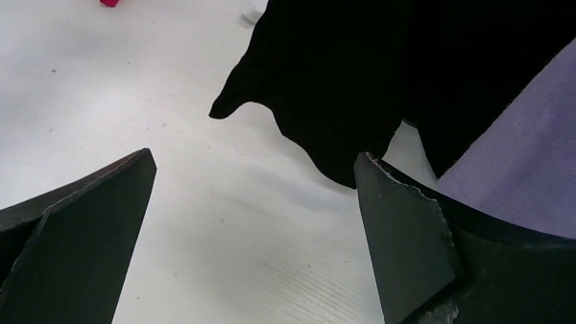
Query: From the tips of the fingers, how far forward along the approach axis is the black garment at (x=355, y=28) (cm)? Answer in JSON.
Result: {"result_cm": 9.7}
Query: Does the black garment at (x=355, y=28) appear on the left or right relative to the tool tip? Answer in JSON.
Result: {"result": "right"}
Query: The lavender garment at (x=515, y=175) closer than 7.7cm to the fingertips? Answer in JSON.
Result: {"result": false}
